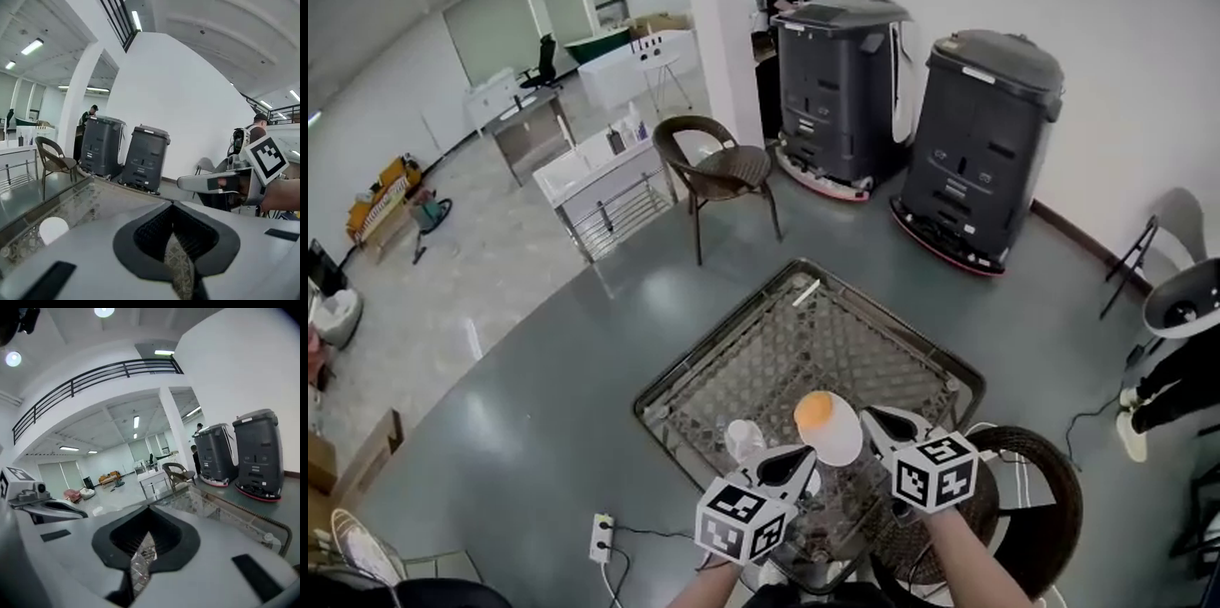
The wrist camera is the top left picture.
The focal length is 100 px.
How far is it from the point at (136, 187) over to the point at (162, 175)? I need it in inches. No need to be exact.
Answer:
about 31 in
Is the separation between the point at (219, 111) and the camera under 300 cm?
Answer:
yep
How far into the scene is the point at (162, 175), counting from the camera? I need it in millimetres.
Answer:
about 2133 mm
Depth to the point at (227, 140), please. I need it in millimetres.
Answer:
about 1855 mm
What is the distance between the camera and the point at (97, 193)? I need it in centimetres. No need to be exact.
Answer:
about 46 cm
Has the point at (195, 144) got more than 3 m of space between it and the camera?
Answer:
nope
